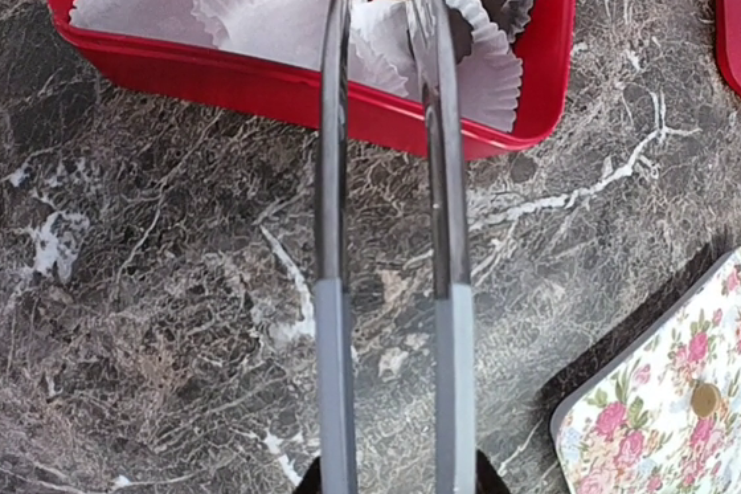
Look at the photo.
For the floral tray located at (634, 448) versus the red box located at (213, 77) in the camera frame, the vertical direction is down.
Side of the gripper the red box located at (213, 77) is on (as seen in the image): left
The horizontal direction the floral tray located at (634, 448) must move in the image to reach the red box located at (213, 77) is left.
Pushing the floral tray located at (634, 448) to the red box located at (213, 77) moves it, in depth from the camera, closer
